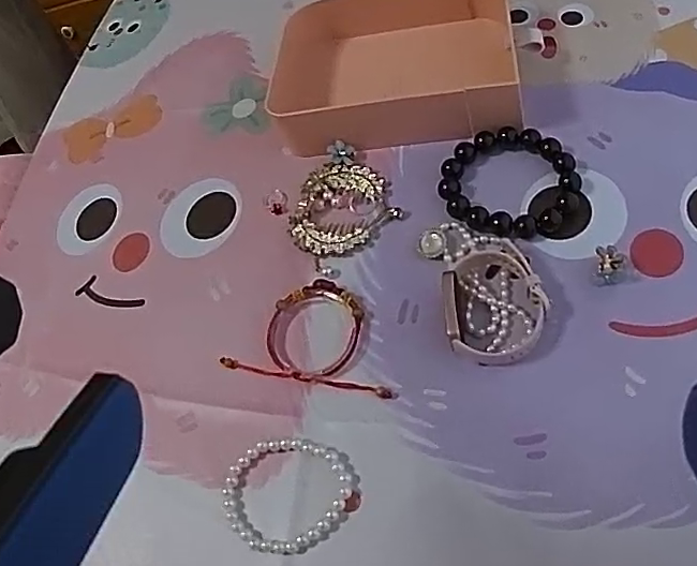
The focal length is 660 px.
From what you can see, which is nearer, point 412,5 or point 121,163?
point 412,5

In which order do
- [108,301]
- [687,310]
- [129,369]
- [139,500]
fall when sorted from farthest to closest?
[108,301] > [129,369] > [139,500] > [687,310]

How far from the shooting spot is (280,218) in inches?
18.17

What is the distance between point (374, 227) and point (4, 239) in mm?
351

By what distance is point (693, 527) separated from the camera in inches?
11.36

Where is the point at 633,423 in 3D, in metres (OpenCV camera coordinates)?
(0.150, 0.080, 0.325)

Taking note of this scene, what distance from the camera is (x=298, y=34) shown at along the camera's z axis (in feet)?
1.643

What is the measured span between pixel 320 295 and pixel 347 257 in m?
0.033

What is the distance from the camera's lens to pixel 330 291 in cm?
41.0

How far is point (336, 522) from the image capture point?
34.9cm

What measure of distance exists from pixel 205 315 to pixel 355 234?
116 mm

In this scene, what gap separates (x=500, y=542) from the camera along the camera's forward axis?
31.8 centimetres

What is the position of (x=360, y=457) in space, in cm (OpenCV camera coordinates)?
(0.6, 9.9, 36.4)

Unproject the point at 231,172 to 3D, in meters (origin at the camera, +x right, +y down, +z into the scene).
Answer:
(-0.091, -0.084, 0.498)

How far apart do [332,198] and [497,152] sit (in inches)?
4.61

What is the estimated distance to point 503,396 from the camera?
355 millimetres

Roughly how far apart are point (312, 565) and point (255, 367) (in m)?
0.129

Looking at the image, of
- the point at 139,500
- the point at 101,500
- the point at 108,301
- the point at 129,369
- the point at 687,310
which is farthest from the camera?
the point at 108,301

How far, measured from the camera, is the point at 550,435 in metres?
0.336

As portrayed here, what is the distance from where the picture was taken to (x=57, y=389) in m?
0.446

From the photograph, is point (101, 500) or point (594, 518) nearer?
point (101, 500)

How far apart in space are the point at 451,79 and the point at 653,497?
0.329 m

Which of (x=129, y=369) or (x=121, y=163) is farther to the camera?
(x=121, y=163)
